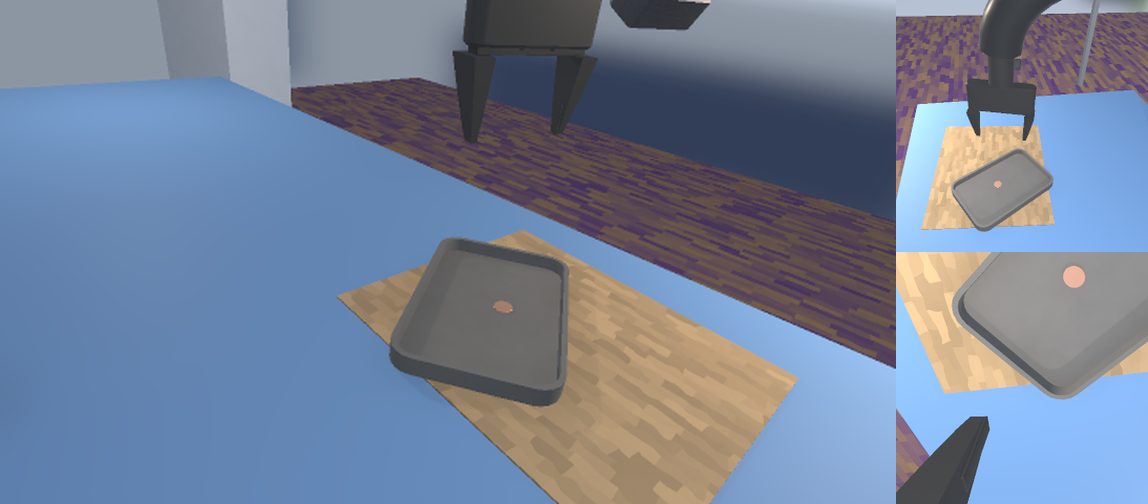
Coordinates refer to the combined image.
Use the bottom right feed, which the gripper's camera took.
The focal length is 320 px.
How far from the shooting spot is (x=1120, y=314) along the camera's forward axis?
302 millimetres

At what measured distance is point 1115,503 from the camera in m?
0.475

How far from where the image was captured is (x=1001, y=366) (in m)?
0.367

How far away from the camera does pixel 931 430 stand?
17.50 inches

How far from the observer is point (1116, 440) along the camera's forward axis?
0.404 m

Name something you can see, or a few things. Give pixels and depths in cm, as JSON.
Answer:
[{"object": "coin", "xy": [1074, 276], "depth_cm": 28.9}, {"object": "tray", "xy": [1125, 255], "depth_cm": 27.0}]

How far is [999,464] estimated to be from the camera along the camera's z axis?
46.3 cm

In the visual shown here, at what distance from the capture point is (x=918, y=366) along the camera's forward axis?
15.33 inches

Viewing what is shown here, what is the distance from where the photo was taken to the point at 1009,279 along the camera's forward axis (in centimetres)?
30.5
